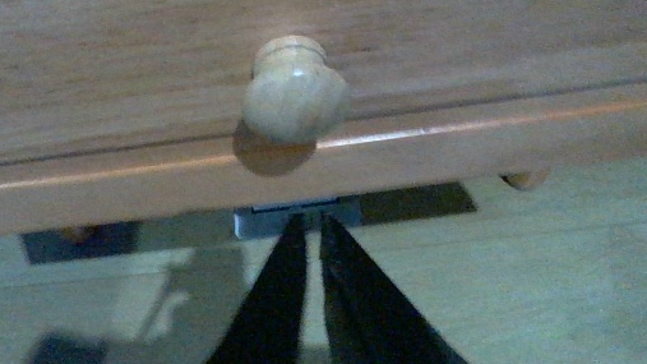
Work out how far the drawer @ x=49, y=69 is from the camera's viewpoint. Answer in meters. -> 0.121 meters
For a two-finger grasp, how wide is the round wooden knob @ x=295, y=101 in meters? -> 0.023 meters
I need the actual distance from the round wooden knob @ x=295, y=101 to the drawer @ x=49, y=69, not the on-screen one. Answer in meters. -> 0.059 meters
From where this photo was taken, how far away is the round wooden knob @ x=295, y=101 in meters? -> 0.113 meters
